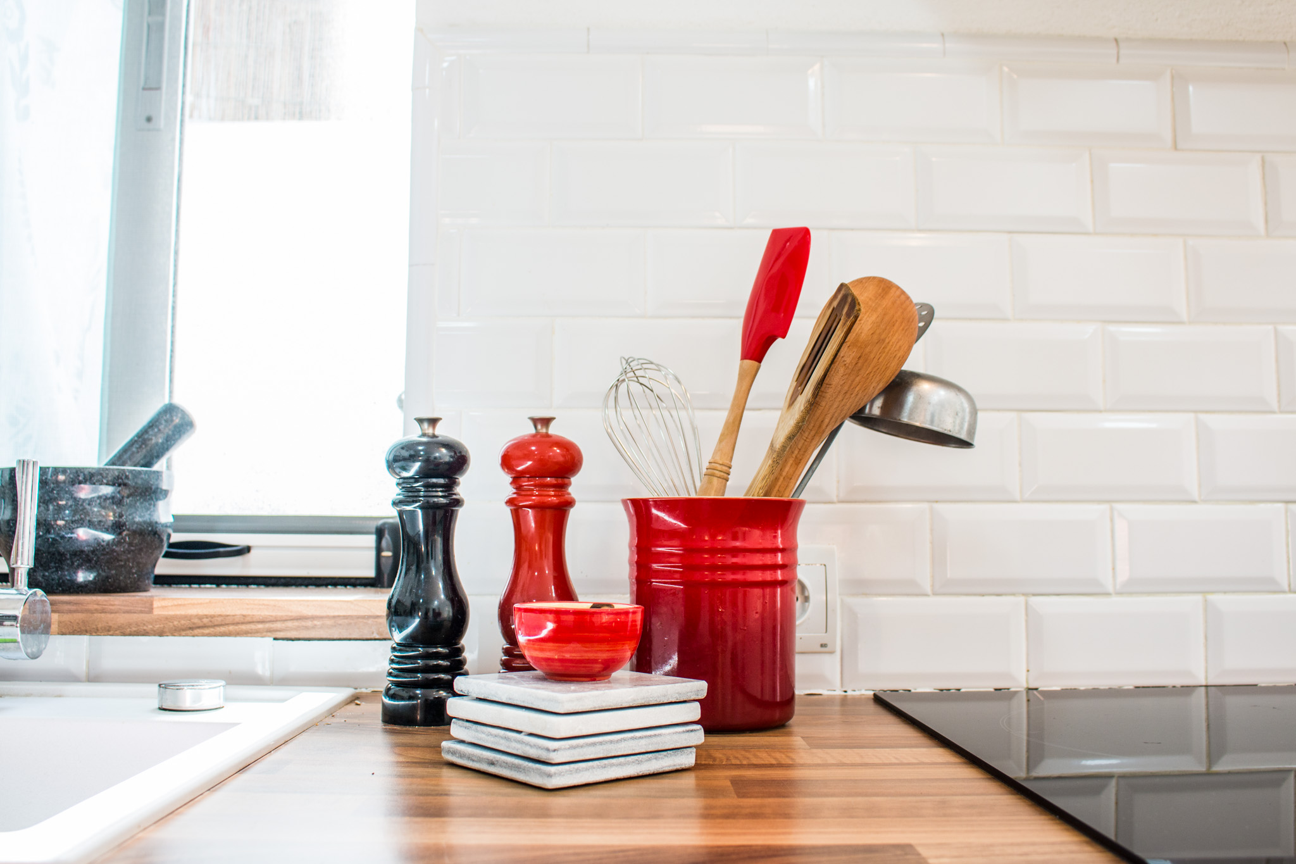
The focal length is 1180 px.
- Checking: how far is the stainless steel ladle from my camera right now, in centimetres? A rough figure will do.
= 84
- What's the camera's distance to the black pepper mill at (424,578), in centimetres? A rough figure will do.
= 80
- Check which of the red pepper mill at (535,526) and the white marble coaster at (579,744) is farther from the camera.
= red pepper mill
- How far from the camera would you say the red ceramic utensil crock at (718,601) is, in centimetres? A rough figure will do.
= 78
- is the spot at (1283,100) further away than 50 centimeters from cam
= yes
